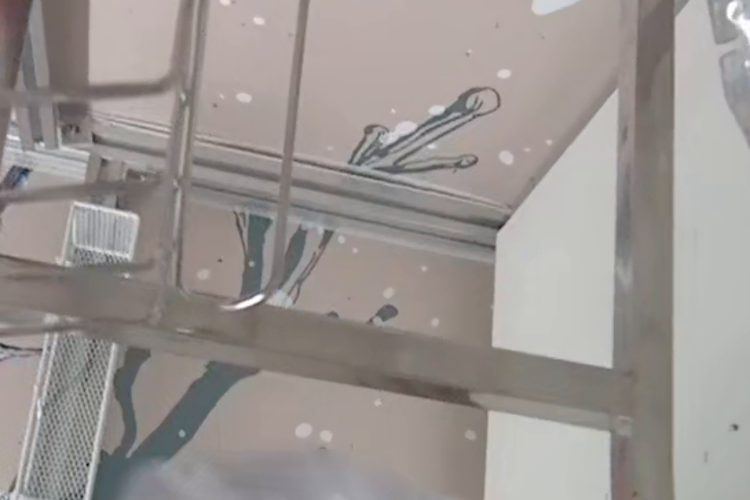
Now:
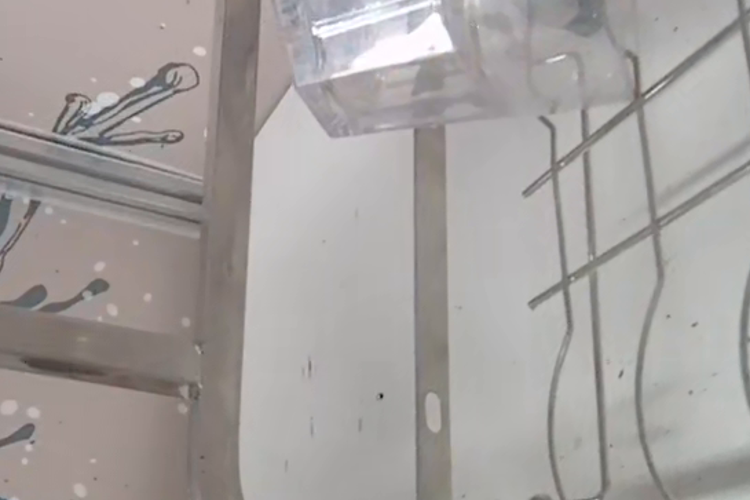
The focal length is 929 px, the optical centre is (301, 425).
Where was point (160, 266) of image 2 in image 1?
[449, 292]
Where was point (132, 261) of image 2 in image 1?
[421, 286]
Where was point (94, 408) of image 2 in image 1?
[384, 432]
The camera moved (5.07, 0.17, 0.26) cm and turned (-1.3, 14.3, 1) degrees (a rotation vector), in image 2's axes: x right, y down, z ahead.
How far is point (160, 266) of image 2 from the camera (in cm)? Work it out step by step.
Same point in image 1: (449, 292)
Lens distortion: small, but non-square pixels can throw off triangulation
Depth by eye ≈ 87.4 cm
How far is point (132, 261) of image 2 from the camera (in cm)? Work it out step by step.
Same point in image 1: (421, 286)
Lens distortion: small, but non-square pixels can throw off triangulation
Depth by eye ≈ 86.4 cm
